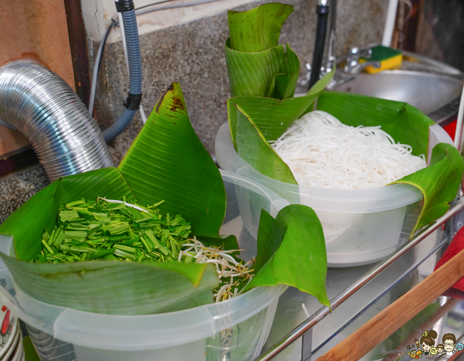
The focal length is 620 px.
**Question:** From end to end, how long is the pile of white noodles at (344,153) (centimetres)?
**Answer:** 25.8 cm

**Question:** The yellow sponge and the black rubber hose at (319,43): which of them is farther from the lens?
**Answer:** the yellow sponge

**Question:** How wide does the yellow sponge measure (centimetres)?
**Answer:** 6.4 cm

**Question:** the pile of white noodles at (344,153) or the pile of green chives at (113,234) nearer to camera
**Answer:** the pile of green chives

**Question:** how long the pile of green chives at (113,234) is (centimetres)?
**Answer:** 19.8 cm

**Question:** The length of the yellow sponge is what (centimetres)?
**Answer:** 11.0 cm

